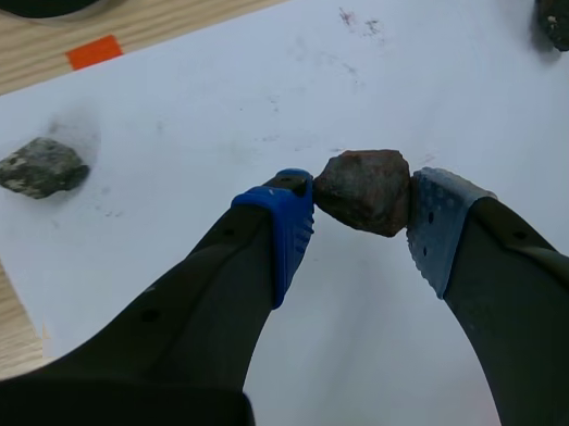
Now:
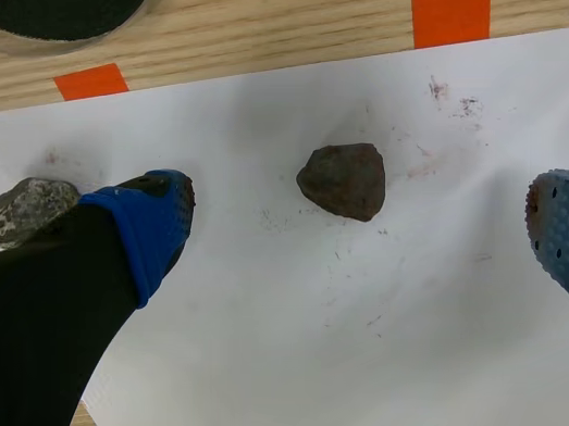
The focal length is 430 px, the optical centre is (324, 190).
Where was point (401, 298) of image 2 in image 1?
hidden
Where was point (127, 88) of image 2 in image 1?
[122, 52]
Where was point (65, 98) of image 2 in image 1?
[74, 68]
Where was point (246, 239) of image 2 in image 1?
[225, 174]
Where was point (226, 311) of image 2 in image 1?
hidden
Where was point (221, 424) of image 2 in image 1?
hidden
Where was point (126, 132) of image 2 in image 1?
[122, 89]
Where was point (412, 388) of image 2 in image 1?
[402, 319]
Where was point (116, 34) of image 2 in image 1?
[114, 11]
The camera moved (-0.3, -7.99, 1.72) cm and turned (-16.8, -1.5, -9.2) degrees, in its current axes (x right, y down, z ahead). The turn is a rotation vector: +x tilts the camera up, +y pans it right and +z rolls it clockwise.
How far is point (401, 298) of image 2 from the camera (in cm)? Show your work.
Match in image 1: hidden, so can't triangulate
Depth by eye ≈ 15.9 cm
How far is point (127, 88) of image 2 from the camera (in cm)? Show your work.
Match in image 1: (122, 52)
Lens distortion: small
Corrected for the turn = (122, 52) rotated by (16.8, 1.5, 9.2) degrees = (142, -140)
Disparity in y = -140 - 88 = -228 px
Pixels from centre = -140 - 190 = -330 px
Depth = (focal length × move down - pixels from centre × move ahead) / disparity = (430 × (-7.99) - (-330) × 1.72) / (-228) = (-3435.7 - (-567.6)) / (-228) = -2868.1 / (-228) = 12.6 cm
